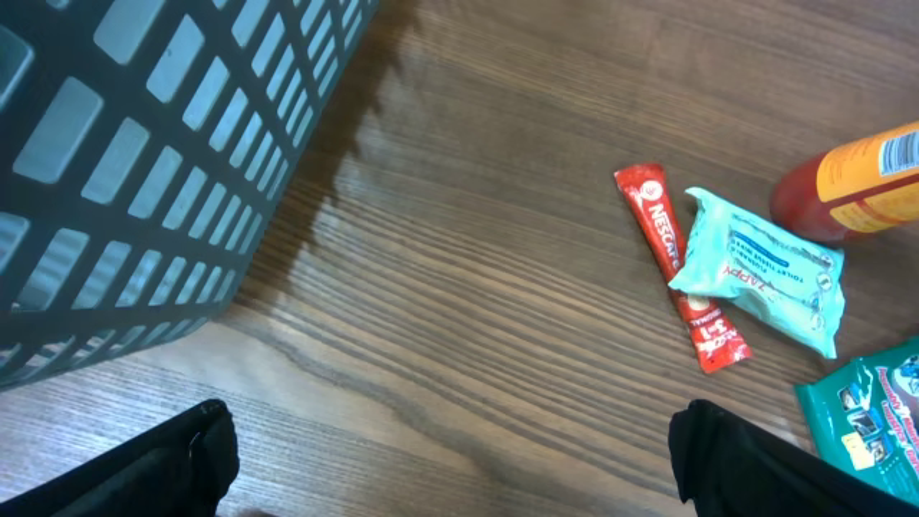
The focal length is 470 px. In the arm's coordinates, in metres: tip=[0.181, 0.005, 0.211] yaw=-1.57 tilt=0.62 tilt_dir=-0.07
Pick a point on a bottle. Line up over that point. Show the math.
Bottle: at (847, 196)
Going straight down, the gripper lands at: (443, 361)
Gap right in the picture ≈ 0.247 m
Gap up in the picture ≈ 0.103 m
Picture right, in the arm's axes = (cos(yaw), sin(yaw)) = (cos(-1.57), sin(-1.57)) = (0.001, -1.000)
Picture up, in the arm's axes = (-sin(yaw), cos(yaw)) = (1.000, 0.001)
Move = gap right × picture right + gap up × picture up = 0.247 × (0.001, -1.000) + 0.103 × (1.000, 0.001) = (0.103, -0.247) m
Target = tip + move = (0.181, 0.005) + (0.103, -0.247) = (0.284, -0.242) m
Length of the move = √(0.103² + (-0.247)²) = 0.268 m
Already lined up (within 0.02 m)? 0.268 ≥ 0.02, so no
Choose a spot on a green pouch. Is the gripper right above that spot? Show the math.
Green pouch: at (859, 407)
Going straight down, the gripper lands at: (443, 361)
Gap right in the picture ≈ 0.282 m
Gap up in the picture ≈ -0.030 m
Picture right, in the arm's axes = (cos(yaw), sin(yaw)) = (cos(-1.57), sin(-1.57)) = (0.001, -1.000)
Picture up, in the arm's axes = (-sin(yaw), cos(yaw)) = (1.000, 0.001)
Move = gap right × picture right + gap up × picture up = 0.282 × (0.001, -1.000) + (-0.030) × (1.000, 0.001) = (-0.030, -0.282) m
Target = tip + move = (0.181, 0.005) + (-0.030, -0.282) = (0.151, -0.277) m
Length of the move = √((-0.030)² + (-0.282)²) = 0.284 m
Lined up (within 0.02 m)? 0.284 ≥ 0.02, so no
